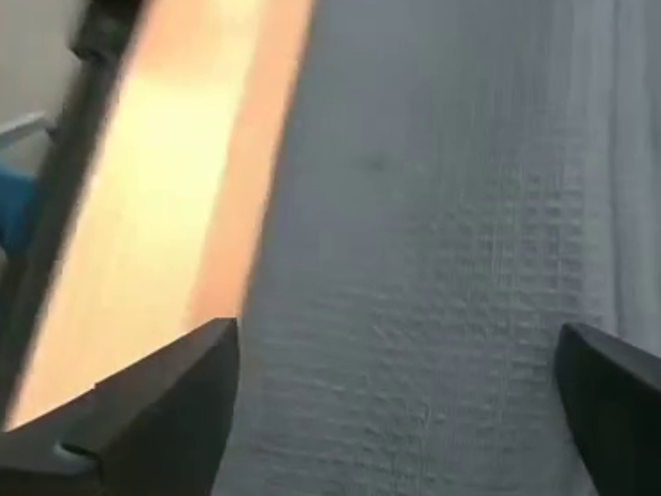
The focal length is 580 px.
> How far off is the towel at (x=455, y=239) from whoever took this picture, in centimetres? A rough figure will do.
12 centimetres
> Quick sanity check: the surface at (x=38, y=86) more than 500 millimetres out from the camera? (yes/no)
yes
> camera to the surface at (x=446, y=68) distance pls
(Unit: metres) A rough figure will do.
0.14 metres
